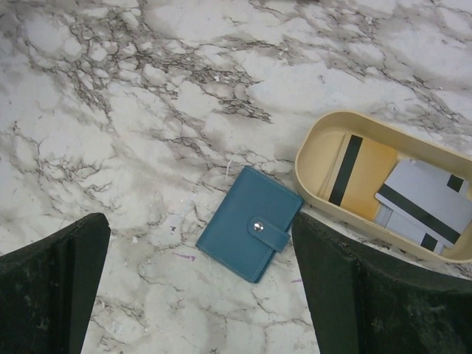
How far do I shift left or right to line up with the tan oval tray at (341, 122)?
right 14.8 centimetres
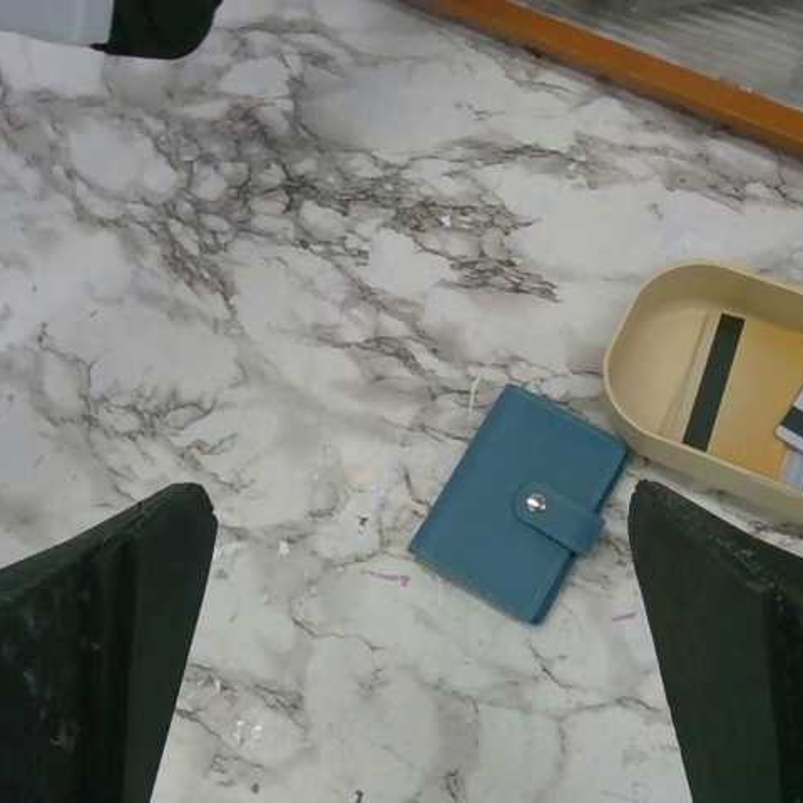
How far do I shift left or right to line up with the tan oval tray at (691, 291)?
right 14.0 centimetres
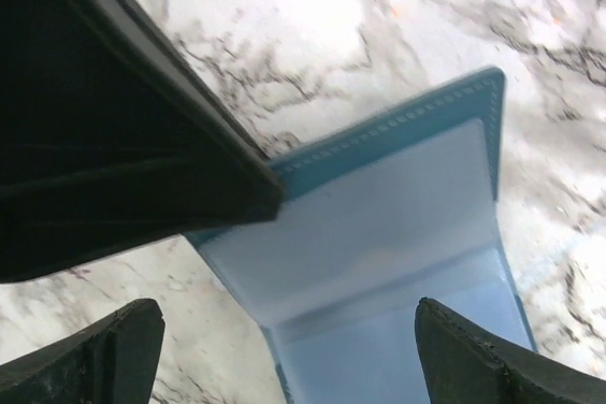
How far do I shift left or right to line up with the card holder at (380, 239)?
right 3.2 centimetres
